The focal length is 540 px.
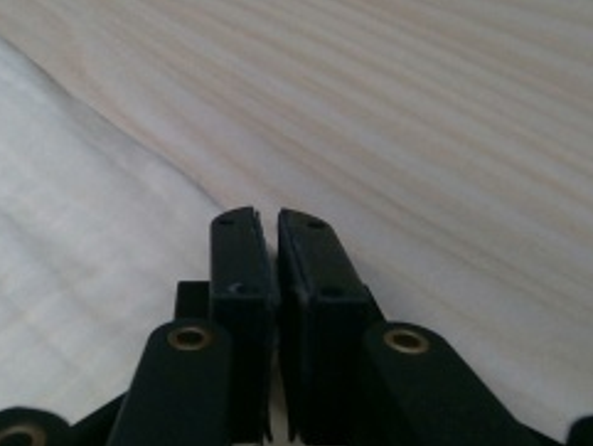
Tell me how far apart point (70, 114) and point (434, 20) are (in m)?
0.105

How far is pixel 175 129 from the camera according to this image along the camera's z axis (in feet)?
0.437

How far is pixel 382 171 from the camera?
13.3 centimetres

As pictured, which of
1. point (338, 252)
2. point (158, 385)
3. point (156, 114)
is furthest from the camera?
point (156, 114)

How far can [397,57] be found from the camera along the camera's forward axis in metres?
0.150

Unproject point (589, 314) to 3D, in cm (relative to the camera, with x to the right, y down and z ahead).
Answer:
(6.0, 1.9, 12.1)

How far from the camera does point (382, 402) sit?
0.064 meters

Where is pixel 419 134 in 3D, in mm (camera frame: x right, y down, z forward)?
(30, -22, 139)

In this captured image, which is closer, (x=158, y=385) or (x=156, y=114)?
(x=158, y=385)

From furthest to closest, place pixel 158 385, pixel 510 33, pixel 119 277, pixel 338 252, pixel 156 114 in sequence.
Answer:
1. pixel 510 33
2. pixel 156 114
3. pixel 119 277
4. pixel 338 252
5. pixel 158 385

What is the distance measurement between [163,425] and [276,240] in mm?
48

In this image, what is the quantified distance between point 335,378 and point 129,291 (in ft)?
0.182

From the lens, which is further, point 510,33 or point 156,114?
point 510,33

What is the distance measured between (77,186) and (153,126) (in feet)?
0.081

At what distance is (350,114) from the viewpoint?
0.459ft

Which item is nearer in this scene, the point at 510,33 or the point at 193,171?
the point at 193,171

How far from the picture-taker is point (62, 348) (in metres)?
0.106

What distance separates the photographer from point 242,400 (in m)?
0.077

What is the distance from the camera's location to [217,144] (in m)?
0.132

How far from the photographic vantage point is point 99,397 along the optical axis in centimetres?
10.1

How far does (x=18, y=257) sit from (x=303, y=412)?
2.97 inches

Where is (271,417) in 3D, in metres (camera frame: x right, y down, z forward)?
(-0.004, 0.030, 0.084)
